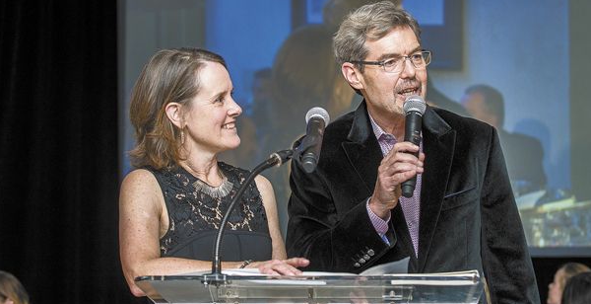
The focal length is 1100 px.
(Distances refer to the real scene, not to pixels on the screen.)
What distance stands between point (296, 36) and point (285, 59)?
0.61ft

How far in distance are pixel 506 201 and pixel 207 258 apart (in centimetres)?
82

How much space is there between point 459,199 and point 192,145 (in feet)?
2.59

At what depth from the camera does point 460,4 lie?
767cm

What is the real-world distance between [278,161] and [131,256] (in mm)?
713

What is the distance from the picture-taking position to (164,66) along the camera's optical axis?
3086 millimetres

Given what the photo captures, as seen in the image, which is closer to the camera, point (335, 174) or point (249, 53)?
point (335, 174)

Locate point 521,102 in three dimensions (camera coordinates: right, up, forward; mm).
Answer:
(1574, 346, 7630)

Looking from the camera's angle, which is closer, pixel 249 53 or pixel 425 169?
pixel 425 169

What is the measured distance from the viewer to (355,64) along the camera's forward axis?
9.64ft

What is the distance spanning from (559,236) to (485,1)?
1712mm

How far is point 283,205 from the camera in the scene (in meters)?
7.73

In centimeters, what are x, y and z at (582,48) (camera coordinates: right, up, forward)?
(200, 72, 761)

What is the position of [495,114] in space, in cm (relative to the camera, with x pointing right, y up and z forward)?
(140, 26, 765)

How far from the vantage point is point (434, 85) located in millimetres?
7585

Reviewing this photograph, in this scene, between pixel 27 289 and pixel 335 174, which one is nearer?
pixel 335 174

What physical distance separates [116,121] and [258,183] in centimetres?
481

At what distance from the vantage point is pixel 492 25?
769cm

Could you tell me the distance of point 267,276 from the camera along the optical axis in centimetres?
214

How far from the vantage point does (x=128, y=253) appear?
115 inches

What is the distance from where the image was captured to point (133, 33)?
25.4 feet
